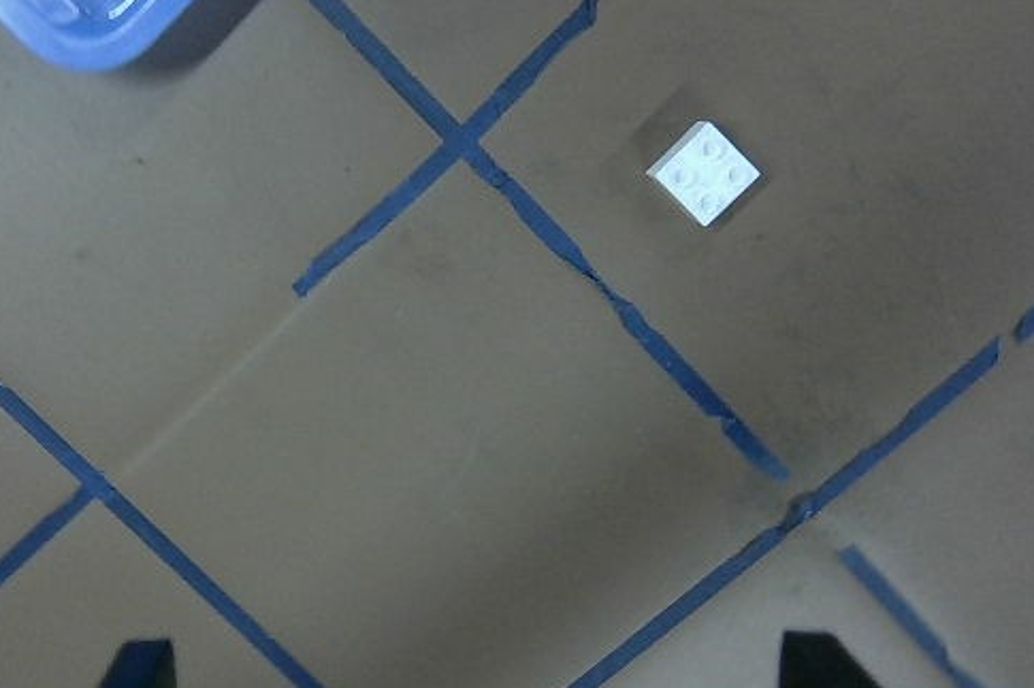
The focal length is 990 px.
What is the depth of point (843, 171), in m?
0.44
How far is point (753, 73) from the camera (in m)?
0.43
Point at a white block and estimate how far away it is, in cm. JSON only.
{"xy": [704, 173], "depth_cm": 41.8}
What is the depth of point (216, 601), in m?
0.49
